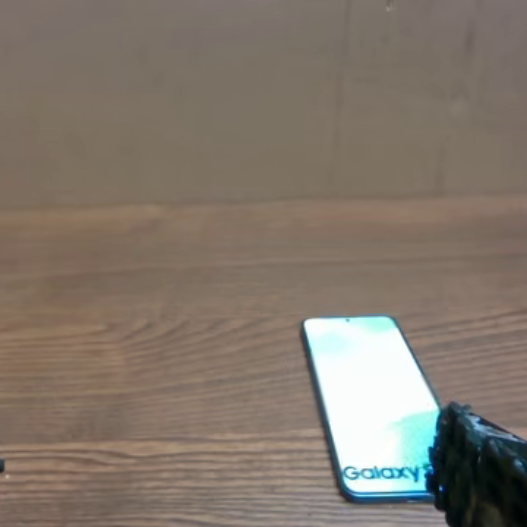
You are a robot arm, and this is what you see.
[request] Relative to my fingertips, how far to the side is the phone? Tell me briefly.
[reply] 10.4 centimetres to the right, approximately.
[request] After a 33 centimetres push forward along its pointing axis, is the end effector still shy of the phone?
[reply] No
